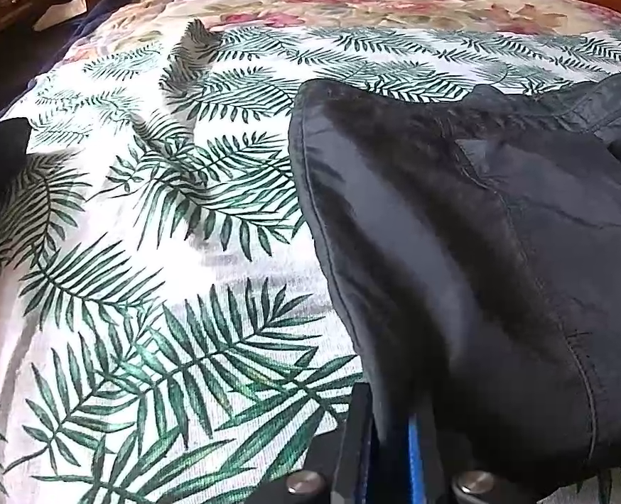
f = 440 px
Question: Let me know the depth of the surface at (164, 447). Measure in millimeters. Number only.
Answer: 159

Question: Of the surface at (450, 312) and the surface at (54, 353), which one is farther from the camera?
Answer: surface at (54, 353)

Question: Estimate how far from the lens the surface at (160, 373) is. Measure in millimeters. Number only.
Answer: 186

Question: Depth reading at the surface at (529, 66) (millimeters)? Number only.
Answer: 560

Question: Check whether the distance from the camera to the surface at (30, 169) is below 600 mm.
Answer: yes

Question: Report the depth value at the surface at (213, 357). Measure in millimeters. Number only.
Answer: 192

